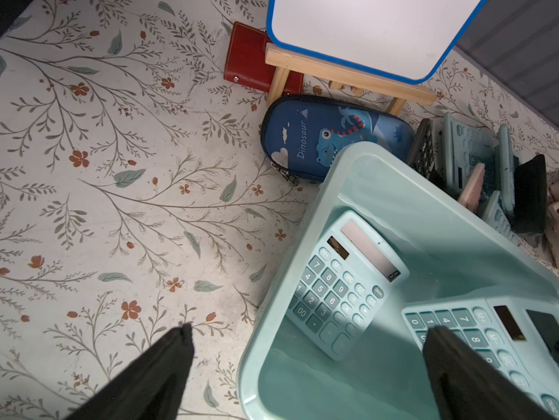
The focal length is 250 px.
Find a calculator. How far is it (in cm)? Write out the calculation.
Location: (355, 268)
Edge pixels: (304, 333), (380, 235)
Span in the image = sqrt((380 - 304)^2 + (333 - 235)^2) = 124 px
Real span: about 14.5 cm
Distance from the camera = focal length * real span / span in the image = 250 * 14.5 / 124 = 29.2 cm
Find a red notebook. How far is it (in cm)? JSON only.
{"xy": [247, 71], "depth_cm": 32.7}
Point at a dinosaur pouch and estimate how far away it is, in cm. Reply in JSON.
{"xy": [311, 126], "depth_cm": 32.3}
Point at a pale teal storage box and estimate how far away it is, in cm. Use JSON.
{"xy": [421, 236], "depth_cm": 29.8}
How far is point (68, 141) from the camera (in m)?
0.27
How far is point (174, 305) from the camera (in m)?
0.28
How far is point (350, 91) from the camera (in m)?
0.39
